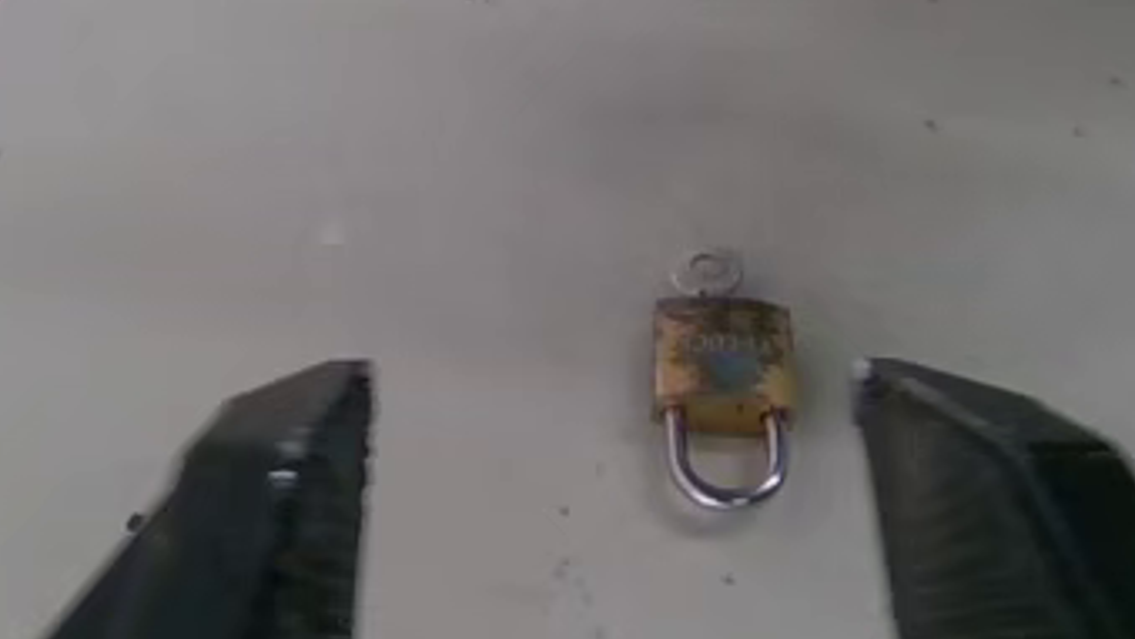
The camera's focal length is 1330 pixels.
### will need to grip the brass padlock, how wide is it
0.023m

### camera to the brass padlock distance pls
0.223m

